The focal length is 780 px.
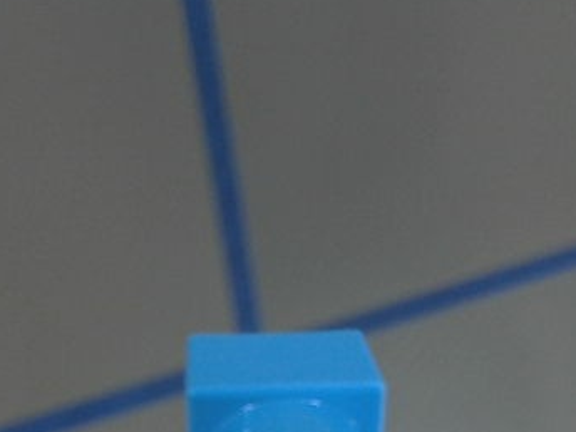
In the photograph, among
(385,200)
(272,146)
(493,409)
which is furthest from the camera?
(493,409)

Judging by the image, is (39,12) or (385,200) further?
(385,200)

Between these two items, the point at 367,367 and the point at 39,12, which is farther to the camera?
the point at 39,12

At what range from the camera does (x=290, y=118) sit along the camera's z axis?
1.020 ft

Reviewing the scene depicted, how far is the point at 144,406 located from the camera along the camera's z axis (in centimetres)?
31.0

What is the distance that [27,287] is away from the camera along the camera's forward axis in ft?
0.934

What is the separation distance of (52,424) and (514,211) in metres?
0.220

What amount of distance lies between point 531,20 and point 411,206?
0.093 meters

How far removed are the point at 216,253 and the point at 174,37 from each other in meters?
0.084

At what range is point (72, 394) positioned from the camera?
0.298 metres

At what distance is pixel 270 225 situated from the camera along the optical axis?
316 millimetres

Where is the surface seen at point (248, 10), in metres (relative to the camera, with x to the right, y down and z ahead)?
(-0.015, -0.077, 0.297)

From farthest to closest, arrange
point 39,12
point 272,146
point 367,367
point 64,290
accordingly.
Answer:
point 272,146
point 64,290
point 39,12
point 367,367

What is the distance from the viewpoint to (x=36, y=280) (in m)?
0.285

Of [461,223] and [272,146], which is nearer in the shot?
[272,146]

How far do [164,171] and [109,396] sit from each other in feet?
0.304

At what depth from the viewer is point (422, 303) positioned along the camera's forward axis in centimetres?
35.0

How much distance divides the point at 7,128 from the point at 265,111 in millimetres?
97

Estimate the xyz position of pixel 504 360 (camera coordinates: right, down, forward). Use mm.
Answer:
(102, 68, 373)

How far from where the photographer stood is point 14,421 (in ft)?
0.958

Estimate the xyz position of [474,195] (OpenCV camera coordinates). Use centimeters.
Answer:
(8.1, -0.9, 34.9)

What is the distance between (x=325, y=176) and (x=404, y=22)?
0.069 m

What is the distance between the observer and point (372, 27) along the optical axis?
1.039 ft
